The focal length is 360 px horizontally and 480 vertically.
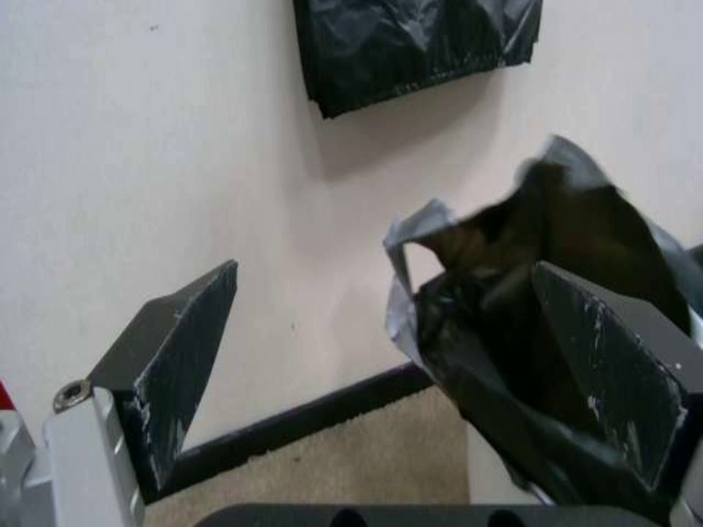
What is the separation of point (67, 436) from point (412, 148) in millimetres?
495

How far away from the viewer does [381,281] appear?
0.570 meters

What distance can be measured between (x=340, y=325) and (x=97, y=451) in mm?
516

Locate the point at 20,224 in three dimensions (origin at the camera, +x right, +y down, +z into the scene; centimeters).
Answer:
(-38.4, -3.4, 40.9)

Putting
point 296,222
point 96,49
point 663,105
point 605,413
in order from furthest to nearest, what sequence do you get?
point 663,105, point 296,222, point 96,49, point 605,413

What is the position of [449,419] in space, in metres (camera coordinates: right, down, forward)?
(0.164, 0.199, 0.609)

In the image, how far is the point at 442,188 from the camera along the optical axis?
55.0cm

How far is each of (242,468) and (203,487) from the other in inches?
2.41

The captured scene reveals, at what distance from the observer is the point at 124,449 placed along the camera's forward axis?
2.70 inches

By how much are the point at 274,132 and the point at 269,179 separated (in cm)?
4.7

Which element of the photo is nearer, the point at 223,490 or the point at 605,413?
the point at 605,413

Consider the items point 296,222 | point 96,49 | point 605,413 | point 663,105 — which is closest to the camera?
point 605,413

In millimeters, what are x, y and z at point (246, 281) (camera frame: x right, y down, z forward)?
(-150, 19, 504)

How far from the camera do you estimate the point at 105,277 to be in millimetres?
451

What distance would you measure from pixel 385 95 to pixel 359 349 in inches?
12.60

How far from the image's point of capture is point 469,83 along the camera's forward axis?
0.509m

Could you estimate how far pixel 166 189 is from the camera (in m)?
0.439

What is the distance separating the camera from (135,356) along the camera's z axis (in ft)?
0.254

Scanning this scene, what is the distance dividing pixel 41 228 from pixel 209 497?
361 millimetres

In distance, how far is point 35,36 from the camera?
361mm

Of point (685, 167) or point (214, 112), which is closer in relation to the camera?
point (214, 112)

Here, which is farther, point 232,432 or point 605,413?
point 232,432

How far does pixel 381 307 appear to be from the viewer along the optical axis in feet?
1.912
